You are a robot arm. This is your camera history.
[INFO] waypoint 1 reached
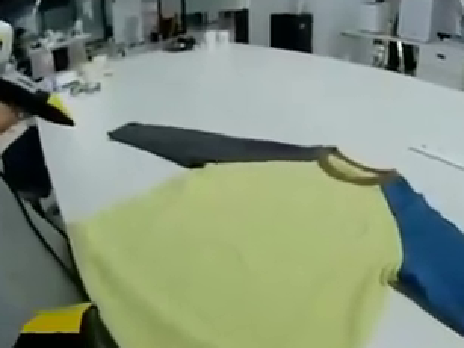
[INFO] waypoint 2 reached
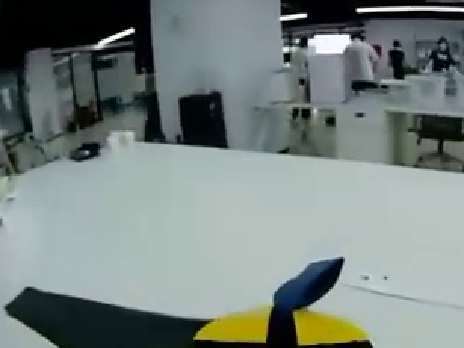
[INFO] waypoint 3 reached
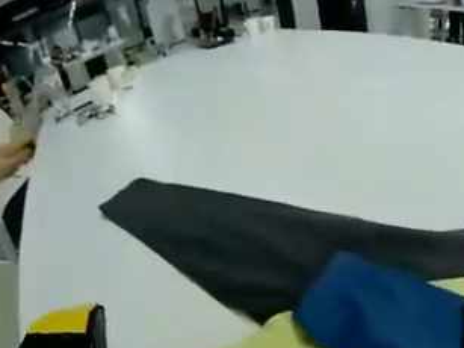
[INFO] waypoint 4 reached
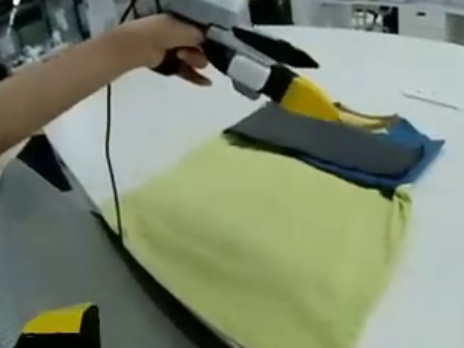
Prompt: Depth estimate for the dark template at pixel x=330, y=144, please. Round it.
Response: 0.5 m

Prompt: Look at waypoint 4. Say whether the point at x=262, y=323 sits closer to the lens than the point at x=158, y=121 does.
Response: yes

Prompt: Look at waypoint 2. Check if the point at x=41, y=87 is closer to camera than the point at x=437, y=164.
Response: no

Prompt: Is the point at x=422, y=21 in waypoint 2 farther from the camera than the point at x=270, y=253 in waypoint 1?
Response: yes

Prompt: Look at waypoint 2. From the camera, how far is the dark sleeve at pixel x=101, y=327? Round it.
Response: 0.4 m

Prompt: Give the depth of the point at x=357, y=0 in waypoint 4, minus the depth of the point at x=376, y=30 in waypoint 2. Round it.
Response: -3.3 m

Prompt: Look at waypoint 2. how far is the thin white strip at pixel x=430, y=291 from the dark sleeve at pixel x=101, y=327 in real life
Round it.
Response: 0.5 m

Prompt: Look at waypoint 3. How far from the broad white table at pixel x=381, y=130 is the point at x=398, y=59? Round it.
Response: 0.4 m

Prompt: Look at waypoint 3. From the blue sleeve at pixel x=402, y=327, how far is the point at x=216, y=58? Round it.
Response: 1.1 m

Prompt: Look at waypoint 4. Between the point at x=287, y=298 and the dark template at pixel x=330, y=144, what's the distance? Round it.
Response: 0.3 m

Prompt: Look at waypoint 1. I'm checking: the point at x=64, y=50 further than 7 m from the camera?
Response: no

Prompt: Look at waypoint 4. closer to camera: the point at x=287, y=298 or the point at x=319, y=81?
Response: the point at x=287, y=298

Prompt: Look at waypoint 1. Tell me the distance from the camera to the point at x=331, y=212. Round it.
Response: 0.4 m

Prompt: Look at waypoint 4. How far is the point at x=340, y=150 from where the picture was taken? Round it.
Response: 0.4 m

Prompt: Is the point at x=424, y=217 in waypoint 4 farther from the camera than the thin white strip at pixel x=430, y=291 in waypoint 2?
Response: no

